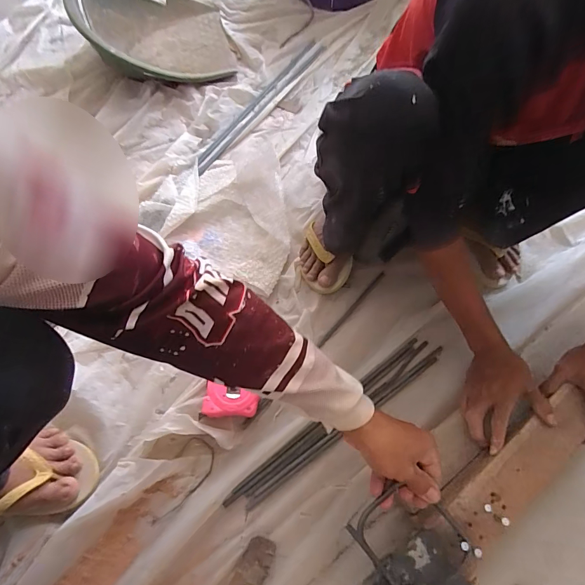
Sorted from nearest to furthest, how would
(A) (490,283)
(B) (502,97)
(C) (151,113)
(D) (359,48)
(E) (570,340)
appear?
(B) (502,97)
(E) (570,340)
(A) (490,283)
(C) (151,113)
(D) (359,48)

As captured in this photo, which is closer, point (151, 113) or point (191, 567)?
point (191, 567)

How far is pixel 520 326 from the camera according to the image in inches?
25.29

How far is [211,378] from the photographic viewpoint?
1.287 feet

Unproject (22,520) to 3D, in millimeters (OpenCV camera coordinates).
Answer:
(-382, 322, 520)

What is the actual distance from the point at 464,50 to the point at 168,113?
30.32 inches

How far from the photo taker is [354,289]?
0.698 meters

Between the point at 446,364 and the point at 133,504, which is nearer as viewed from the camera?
the point at 133,504

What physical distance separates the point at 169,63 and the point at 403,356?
1.035 meters

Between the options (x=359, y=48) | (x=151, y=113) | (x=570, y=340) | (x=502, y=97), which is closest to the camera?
(x=502, y=97)

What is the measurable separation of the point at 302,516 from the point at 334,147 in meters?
0.494

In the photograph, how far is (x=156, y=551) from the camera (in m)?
0.515

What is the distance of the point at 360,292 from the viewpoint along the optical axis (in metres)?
0.700

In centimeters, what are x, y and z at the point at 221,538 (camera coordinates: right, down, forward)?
(-10.0, 34.2, 52.2)

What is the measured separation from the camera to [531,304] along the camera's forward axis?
26.09 inches

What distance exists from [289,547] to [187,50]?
4.058ft

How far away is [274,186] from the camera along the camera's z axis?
79.1cm

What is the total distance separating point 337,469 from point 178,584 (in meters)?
0.259

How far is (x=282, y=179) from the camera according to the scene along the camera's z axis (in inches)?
31.30

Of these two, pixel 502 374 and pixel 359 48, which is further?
pixel 359 48

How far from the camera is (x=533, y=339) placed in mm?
620

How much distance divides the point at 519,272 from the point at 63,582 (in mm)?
874

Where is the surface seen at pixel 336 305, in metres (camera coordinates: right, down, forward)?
(0.080, 0.024, 0.683)
